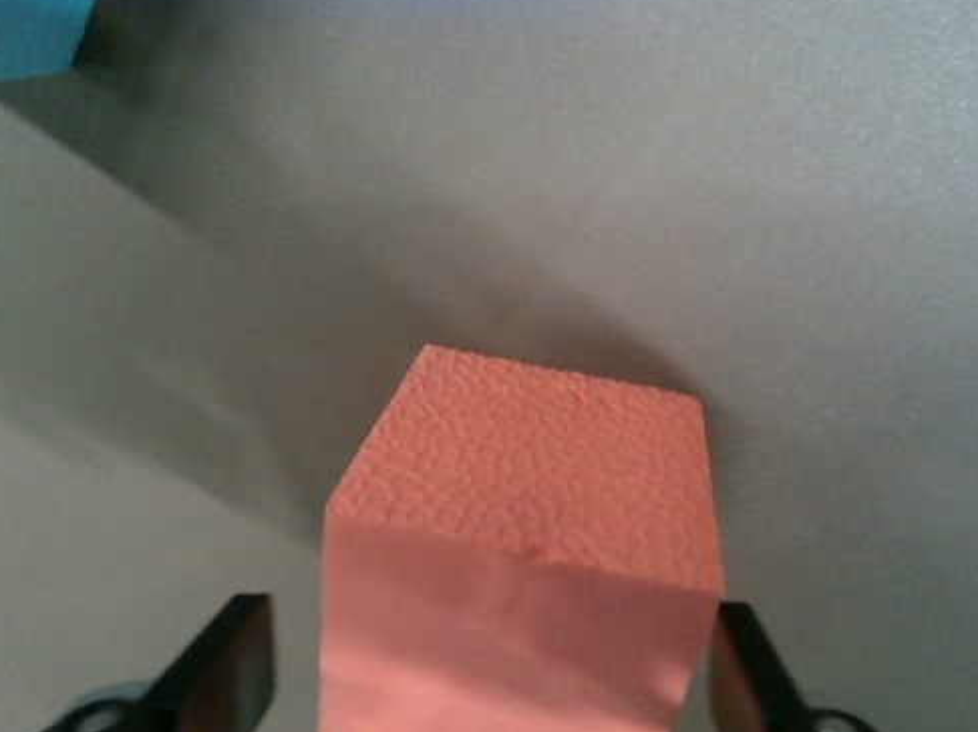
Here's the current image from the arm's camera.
left/right distance from the fingertips to the salmon block
(in mm)
8 right
From the wrist camera's point of view, how high or low is the salmon block relative to the gripper's aim? (in mm)
35 up
